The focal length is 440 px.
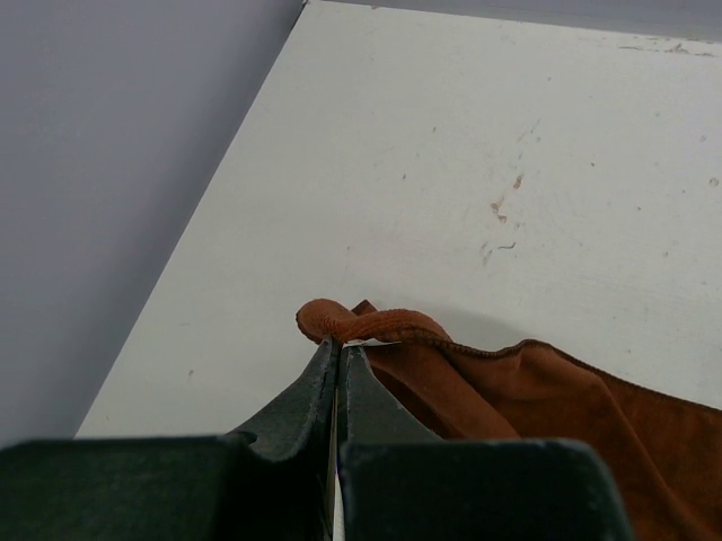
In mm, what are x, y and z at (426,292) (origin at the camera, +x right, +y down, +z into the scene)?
(51, 16, 385)

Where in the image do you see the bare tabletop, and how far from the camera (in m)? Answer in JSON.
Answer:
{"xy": [530, 147], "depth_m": 0.420}

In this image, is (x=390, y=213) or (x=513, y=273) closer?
(x=513, y=273)

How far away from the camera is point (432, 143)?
0.441 m

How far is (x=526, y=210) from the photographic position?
1.302 feet

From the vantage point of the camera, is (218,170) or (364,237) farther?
(218,170)

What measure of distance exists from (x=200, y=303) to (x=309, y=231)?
12.6 cm

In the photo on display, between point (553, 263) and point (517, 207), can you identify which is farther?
point (517, 207)

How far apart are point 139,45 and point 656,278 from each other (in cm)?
49.0

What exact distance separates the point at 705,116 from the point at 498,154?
189mm

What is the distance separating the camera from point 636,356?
0.337m

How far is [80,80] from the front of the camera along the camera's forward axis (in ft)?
1.159

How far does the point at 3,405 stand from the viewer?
0.371m

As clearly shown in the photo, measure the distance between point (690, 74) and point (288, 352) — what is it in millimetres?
462

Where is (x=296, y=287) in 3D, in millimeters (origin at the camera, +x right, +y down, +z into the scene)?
(-67, 13, 409)

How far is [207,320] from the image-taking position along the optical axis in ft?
1.357

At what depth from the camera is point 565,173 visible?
1.323ft

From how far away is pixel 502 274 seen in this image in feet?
1.243
